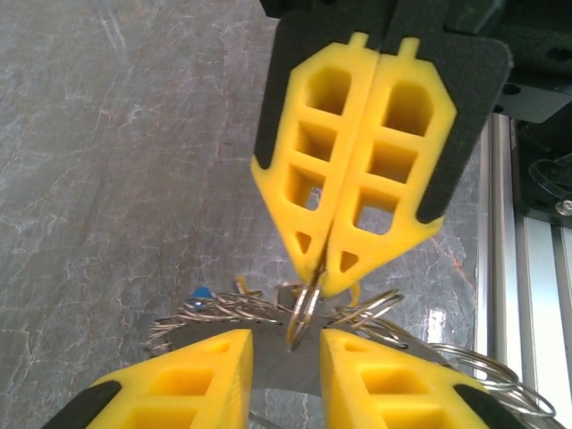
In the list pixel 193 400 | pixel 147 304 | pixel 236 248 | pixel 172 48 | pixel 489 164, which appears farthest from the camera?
pixel 172 48

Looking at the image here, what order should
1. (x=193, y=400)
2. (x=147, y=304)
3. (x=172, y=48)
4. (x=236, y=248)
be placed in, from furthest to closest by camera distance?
(x=172, y=48) > (x=236, y=248) > (x=147, y=304) > (x=193, y=400)

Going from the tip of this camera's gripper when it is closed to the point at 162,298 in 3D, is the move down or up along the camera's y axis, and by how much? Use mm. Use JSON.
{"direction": "down", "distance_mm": 23}

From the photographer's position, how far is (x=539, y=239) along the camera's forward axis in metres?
0.287

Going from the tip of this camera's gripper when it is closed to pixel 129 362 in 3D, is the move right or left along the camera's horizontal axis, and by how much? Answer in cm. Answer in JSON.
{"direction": "left", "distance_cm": 9.7}

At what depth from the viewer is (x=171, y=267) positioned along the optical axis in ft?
0.843

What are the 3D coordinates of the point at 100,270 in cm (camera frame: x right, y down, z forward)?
(-13.1, 4.0, 25.3)

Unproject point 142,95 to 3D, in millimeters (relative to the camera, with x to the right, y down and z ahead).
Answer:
(-143, -124, 361)

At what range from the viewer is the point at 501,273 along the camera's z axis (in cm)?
26.9

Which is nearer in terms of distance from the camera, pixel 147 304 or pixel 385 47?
pixel 385 47

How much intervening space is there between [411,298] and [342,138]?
0.202 meters

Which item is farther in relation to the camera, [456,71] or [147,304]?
[147,304]

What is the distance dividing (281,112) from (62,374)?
222 millimetres

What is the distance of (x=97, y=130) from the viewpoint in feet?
1.082

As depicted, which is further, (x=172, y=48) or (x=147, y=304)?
(x=172, y=48)

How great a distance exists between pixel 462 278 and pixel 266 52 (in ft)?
1.057

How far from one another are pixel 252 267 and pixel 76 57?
327mm

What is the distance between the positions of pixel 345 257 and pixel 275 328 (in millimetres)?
33

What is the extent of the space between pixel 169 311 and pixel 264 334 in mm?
150

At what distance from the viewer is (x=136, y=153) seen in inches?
12.46

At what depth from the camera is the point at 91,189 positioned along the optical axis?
292 millimetres

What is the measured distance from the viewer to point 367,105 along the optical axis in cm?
8.1

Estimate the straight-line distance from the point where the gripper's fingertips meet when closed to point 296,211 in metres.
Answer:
0.036

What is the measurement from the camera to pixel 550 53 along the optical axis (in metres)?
0.092

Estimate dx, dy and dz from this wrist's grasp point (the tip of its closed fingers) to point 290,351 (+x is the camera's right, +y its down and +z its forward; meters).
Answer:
(0.001, 0.007, 0.013)

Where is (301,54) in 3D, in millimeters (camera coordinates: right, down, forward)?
(5, -39, 84)

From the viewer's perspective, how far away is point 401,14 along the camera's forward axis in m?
0.075
